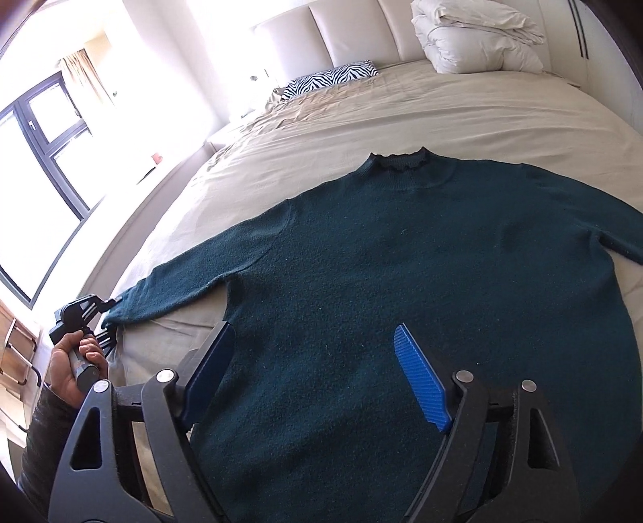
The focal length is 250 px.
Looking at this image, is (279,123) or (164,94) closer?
(279,123)

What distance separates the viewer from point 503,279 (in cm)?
17.4

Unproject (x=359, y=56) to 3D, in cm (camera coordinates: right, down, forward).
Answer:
(27.2, -125.6, 117.3)

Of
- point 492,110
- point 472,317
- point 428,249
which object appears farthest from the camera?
point 492,110

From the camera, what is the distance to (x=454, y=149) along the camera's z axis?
0.363 m

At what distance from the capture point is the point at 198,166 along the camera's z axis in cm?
155.1

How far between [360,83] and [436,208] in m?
1.091

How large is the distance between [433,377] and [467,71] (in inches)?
48.39

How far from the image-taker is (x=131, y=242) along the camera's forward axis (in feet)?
3.571

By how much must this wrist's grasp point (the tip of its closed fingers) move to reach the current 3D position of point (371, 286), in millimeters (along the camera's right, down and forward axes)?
(51, -9, 101)

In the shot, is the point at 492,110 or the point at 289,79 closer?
the point at 492,110

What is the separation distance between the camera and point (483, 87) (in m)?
0.552

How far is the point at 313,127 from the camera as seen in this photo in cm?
68.2

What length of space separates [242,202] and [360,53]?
4.596 feet

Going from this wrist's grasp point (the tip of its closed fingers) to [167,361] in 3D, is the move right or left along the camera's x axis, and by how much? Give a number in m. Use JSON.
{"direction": "left", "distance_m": 0.215}

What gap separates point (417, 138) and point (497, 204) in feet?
0.888

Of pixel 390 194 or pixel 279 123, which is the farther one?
pixel 279 123

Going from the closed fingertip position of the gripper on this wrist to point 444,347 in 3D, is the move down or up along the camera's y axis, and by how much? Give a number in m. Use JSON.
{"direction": "down", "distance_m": 0.031}

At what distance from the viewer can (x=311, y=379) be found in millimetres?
188

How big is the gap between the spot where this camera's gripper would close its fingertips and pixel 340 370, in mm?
80

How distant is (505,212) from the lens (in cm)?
21.7

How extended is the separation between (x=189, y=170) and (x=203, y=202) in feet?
3.772

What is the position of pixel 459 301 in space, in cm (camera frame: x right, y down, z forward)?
(11.9, 3.7, 18.1)

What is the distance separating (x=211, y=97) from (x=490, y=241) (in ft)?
7.584

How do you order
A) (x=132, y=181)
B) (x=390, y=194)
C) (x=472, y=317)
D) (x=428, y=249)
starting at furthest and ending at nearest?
(x=132, y=181) → (x=390, y=194) → (x=428, y=249) → (x=472, y=317)

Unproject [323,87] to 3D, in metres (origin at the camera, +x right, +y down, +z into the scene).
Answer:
(0.040, -0.954, 1.168)

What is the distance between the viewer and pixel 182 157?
4.916 ft
